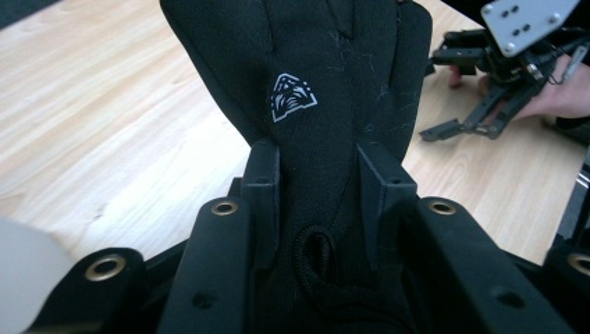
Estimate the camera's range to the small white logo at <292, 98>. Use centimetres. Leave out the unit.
10.4
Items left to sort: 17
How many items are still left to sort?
17 items
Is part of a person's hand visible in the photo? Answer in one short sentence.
Yes, part of a hand can be seen at the upper right.
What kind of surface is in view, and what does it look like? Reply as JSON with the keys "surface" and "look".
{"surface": "tabletop", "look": "light wood grain"}
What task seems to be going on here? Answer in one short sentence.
A gripper seems to be picking up or moving a black glove.
